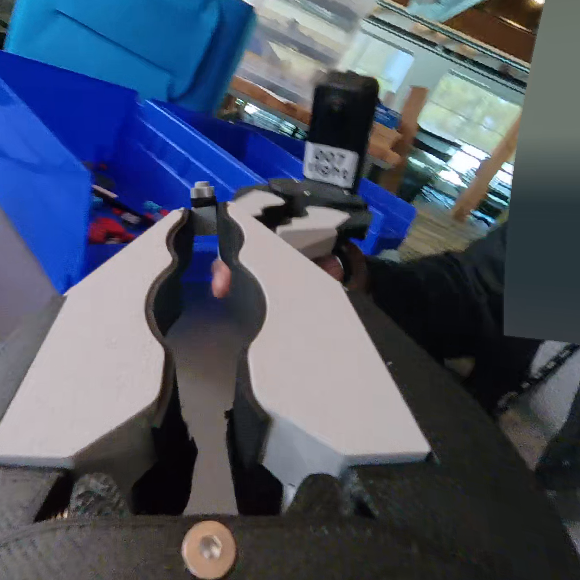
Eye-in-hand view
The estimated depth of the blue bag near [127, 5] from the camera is 528 mm.
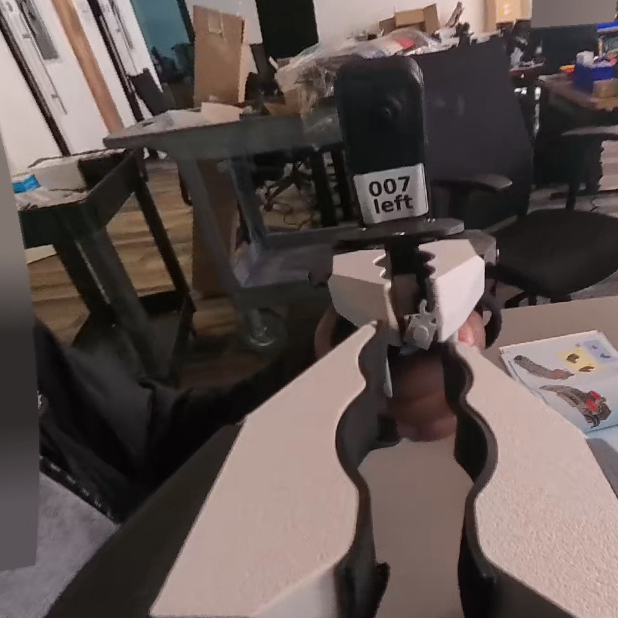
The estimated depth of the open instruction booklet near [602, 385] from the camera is 439 mm.
